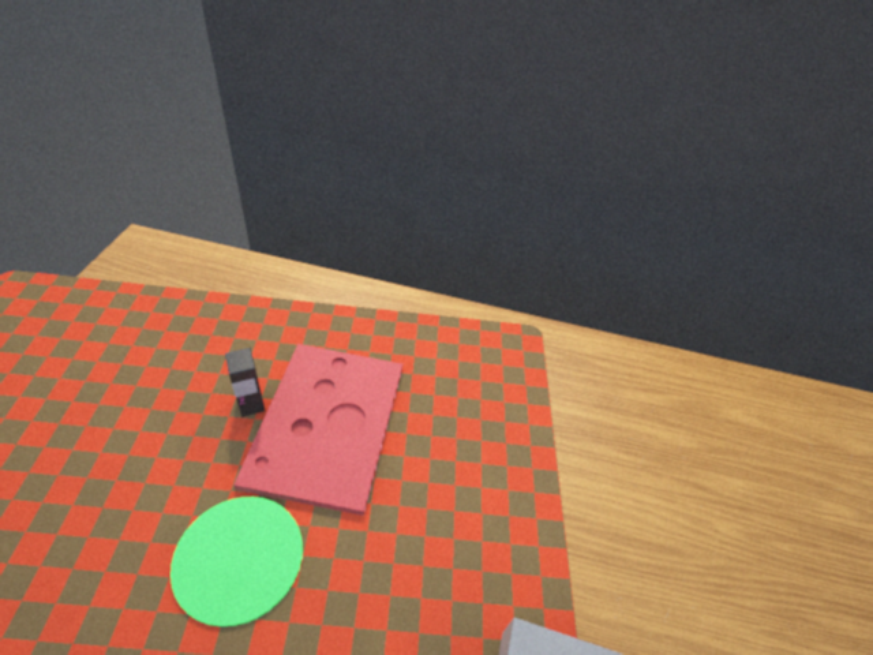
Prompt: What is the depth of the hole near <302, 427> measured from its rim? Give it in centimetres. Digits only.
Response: 0.7

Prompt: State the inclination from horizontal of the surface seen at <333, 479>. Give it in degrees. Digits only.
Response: 0

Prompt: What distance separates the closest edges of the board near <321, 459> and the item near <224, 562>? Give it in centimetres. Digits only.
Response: 0.4

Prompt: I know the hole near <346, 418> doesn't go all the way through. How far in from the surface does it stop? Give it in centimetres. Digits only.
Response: 0.4

